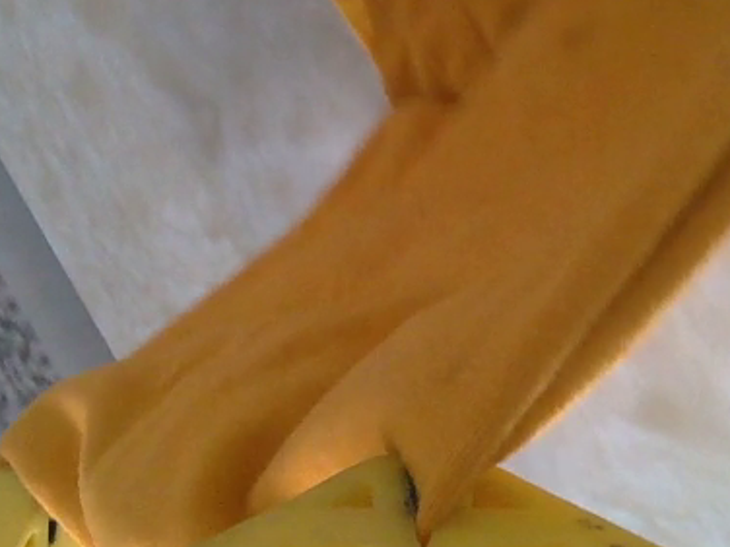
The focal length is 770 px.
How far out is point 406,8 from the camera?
0.279 m

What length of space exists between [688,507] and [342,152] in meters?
0.217

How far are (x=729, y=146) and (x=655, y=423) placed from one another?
18.2 centimetres

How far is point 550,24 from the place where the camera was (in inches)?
8.66

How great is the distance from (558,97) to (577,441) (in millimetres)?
195

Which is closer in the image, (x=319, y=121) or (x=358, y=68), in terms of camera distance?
(x=358, y=68)

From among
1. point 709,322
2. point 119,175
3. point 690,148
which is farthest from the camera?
point 119,175

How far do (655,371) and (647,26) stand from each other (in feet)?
0.502

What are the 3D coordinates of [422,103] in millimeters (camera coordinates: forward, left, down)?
(293, -23, -66)

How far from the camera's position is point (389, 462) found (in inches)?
3.61

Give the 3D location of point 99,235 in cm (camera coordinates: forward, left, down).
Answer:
(61.5, 20.7, -3.1)

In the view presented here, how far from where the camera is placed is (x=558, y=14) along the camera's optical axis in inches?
8.64

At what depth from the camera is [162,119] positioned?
464mm

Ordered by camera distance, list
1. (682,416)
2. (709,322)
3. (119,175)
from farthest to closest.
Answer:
(119,175) → (682,416) → (709,322)

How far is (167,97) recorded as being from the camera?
17.64 inches

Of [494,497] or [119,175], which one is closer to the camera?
[494,497]

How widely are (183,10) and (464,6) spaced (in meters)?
0.195

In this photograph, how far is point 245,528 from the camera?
3.02 inches

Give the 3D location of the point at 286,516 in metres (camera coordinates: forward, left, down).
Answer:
(0.078, 0.008, 0.024)

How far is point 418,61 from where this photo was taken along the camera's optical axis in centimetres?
28.6

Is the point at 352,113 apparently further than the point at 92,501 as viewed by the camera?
Yes

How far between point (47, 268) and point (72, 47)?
0.309 metres

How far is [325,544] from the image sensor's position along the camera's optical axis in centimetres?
7.3
